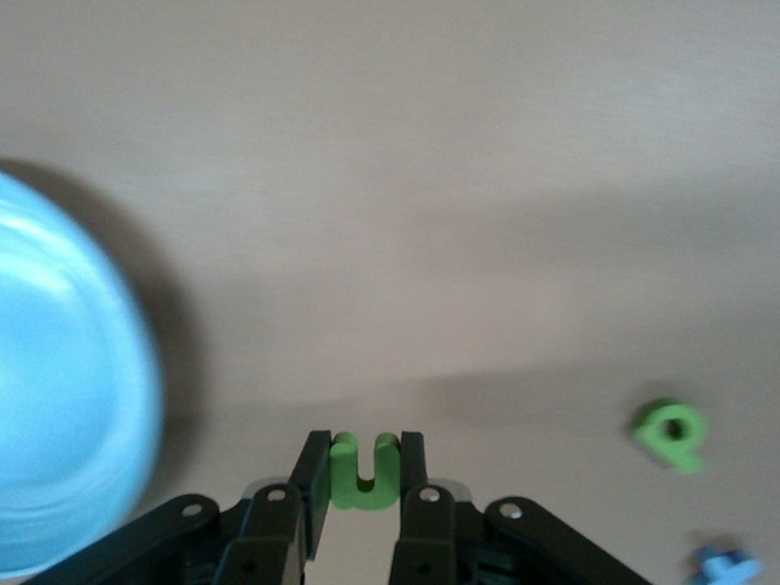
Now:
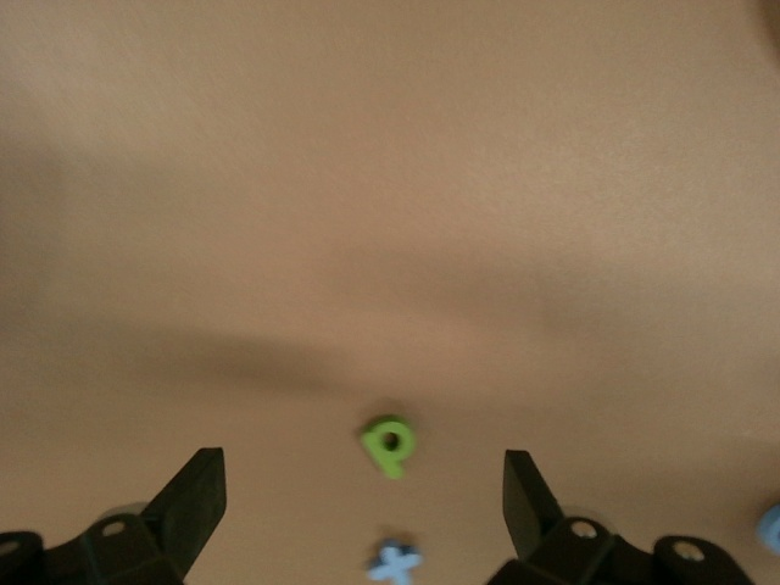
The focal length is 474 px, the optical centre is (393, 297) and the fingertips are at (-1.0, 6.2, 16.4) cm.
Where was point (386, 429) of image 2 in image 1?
[663, 417]
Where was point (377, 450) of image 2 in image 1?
[660, 444]
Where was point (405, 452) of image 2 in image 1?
[696, 437]
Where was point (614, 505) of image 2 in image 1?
out of view
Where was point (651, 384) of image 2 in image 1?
out of view
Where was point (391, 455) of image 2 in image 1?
[680, 445]
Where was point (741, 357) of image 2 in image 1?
out of view
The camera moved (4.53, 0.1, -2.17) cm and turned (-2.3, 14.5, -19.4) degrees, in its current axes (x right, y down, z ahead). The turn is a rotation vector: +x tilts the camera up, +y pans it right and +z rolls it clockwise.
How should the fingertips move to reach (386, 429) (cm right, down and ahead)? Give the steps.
Match in image 1: (663, 417)
Lens distortion: small
Without the rotation = (663, 417) rotated by (2.3, -14.5, 19.4) degrees = (477, 443)
Shift in x = 477 − 386 = 91 px
Pixels from centre = 477 − 393 = 84 px
Depth = (focal length × move right − pixels from centre × move ahead) / shift = (474 × 4.53 − 84 × (-2.17)) / 91 = (2147.22 − (-182.28)) / 91 = 2329.5 / 91 = 25.6 cm
Right of the camera = (x − centre x) × depth / focal length = (386 − 393) × 25.6 / 474 = -0.4 cm
Down from the camera = (y − centre y) × depth / focal length = (429 − 297) × 25.6 / 474 = 7.1 cm
From the fingertips = (right, down, depth) − fingertips = (-0.4, 7.1, 25.6) − (-1.0, 6.2, 16.4) = (0.6, 0.9, 9.2) cm
Between the fingers? no
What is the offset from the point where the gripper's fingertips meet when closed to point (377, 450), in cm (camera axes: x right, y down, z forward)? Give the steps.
Match in image 1: (660, 444)
Lens distortion: small
Without the rotation = (660, 444) rotated by (2.3, -14.5, 19.4) degrees = (466, 465)
Shift in x = 466 − 377 = 89 px
Pixels from centre = 466 − 393 = 73 px
Depth = (focal length × move right − pixels from centre × move ahead) / shift = (474 × 4.53 − 73 × (-2.17)) / 89 = (2147.22 − (-158.41)) / 89 = 2305.63 / 89 = 25.9 cm
Right of the camera = (x − centre x) × depth / focal length = (377 − 393) × 25.9 / 474 = -0.9 cm
Down from the camera = (y − centre y) × depth / focal length = (450 − 297) × 25.9 / 474 = 8.4 cm
From the fingertips = (right, down, depth) − fingertips = (-0.9, 8.4, 25.9) − (-1.0, 6.2, 16.4) = (0.1, 2.2, 9.5) cm
Between the fingers? no
